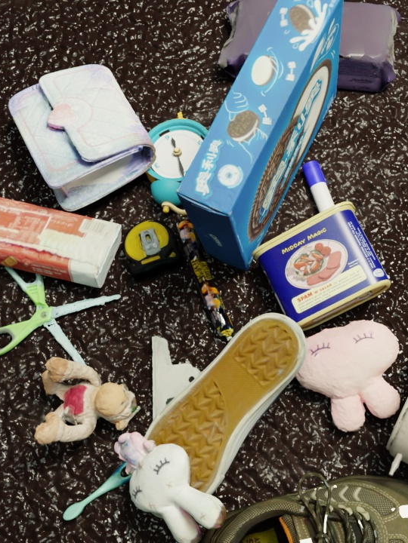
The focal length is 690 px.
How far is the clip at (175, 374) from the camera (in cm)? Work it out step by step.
Edges: (156, 336), (156, 419)
True size across the line of sight: about 8.8 cm
Apparent size = 419 - 336 = 83 px
Distance from the camera = focal length * true size / apparent size = 690 * 8.8 / 83 = 73.2 cm
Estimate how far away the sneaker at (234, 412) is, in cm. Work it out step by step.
Edges: (298, 326), (190, 482)
True size across the line of sight: about 18.7 cm
Apparent size = sqrt((298 - 190)^2 + (482 - 326)^2) = 190 px
Distance from the camera = focal length * true size / apparent size = 690 * 18.7 / 190 = 67.9 cm
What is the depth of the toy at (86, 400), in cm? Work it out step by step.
Edges: (34, 438), (134, 396)
True size across the line of sight: about 10.9 cm
Apparent size = sqrt((134 - 34)^2 + (438 - 396)^2) = 108 px
Distance from the camera = focal length * true size / apparent size = 690 * 10.9 / 108 = 69.6 cm
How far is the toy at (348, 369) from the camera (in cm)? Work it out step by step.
Edges: (352, 321), (352, 431)
True size across the line of sight: about 11.1 cm
Apparent size = 431 - 321 = 110 px
Distance from the camera = focal length * true size / apparent size = 690 * 11.1 / 110 = 69.6 cm
